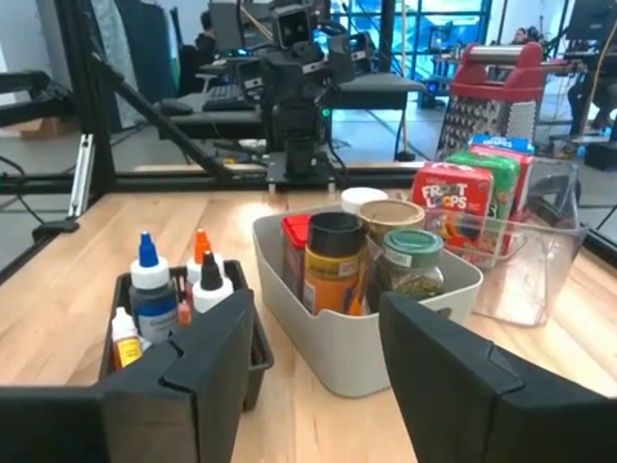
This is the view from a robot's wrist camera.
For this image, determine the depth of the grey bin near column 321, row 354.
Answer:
Maybe 31.6 cm.
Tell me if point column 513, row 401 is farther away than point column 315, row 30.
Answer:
Nope
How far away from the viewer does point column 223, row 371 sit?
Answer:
Roughly 7.4 cm from the viewpoint.
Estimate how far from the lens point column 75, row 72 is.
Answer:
Looks like 65.7 cm.
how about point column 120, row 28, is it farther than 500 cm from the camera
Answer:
Nope
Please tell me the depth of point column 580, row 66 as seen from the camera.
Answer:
It's about 403.4 cm away.
